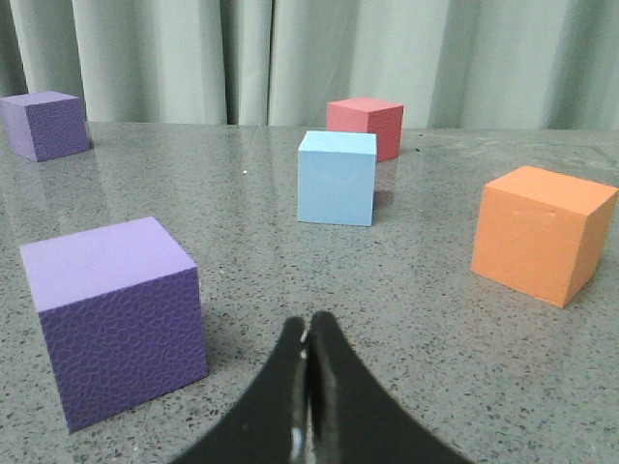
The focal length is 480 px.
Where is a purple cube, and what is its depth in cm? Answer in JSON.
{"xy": [112, 315], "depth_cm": 18.8}
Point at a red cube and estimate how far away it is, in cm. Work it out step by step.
Location: (365, 125)
Endpoints: (326, 123), (401, 133)
Size in the image = sqrt((401 - 326)**2 + (133 - 123)**2) = 76 px
Physical size ~ 8.6 cm
Distance from the camera = focal length * physical size / size in the image = 480 * 8.6 / 76 = 54.3 cm
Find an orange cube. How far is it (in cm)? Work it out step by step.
Location: (544, 233)
Endpoints: (479, 215), (602, 251)
Size in the image = sqrt((602 - 479)**2 + (251 - 215)**2) = 128 px
Physical size ~ 7.9 cm
Distance from the camera = focal length * physical size / size in the image = 480 * 7.9 / 128 = 29.6 cm
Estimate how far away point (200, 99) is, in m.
0.67
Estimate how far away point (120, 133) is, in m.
0.62
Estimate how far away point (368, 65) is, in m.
0.68
